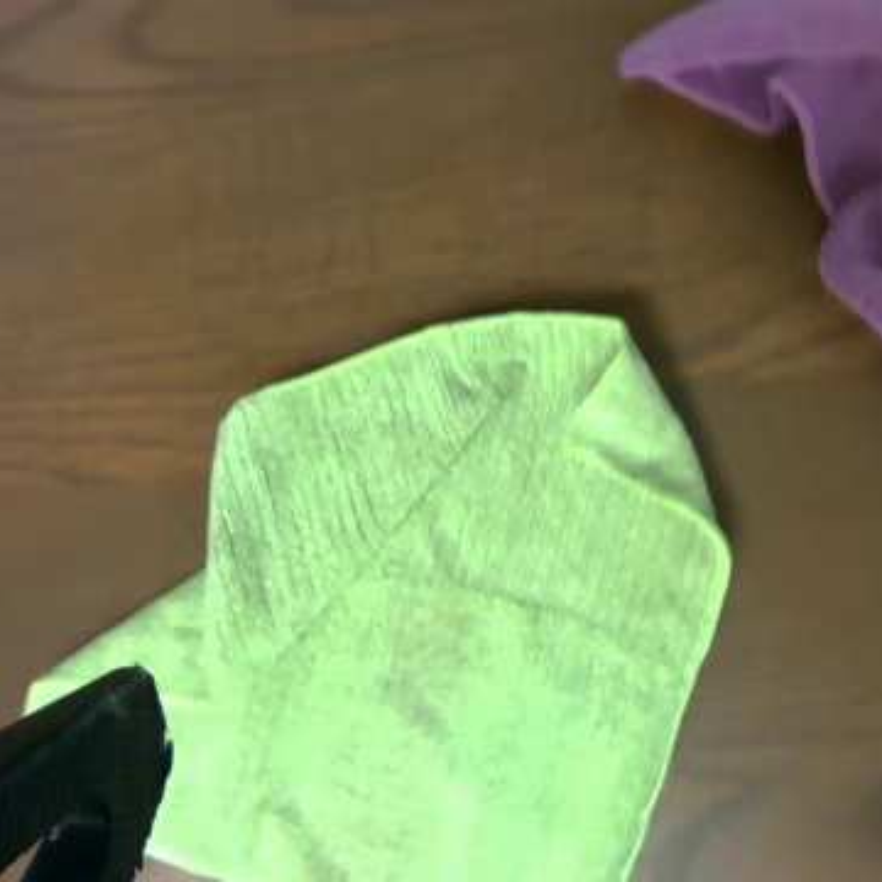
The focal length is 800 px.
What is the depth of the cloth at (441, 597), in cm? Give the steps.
Actual size ≈ 26.6 cm
Edges: (160, 597), (721, 597)
Apparent size = 721 - 160 = 561 px
Depth = focal length · actual size / apparent size = 800 · 26.6 / 561 = 37.9 cm
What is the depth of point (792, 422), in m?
0.365
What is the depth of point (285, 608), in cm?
37.5
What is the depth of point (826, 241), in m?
0.348
